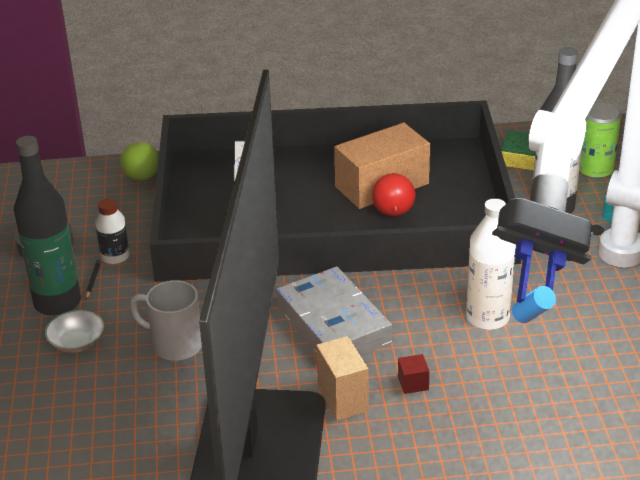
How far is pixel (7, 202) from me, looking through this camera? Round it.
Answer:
2.3 m
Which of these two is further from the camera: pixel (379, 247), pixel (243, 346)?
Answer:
pixel (379, 247)
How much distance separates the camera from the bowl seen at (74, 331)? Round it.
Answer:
2.0 m
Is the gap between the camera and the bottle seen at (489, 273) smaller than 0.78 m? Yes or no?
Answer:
no
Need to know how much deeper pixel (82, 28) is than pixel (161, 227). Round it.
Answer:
2.2 m
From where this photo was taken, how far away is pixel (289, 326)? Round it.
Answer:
2.0 m
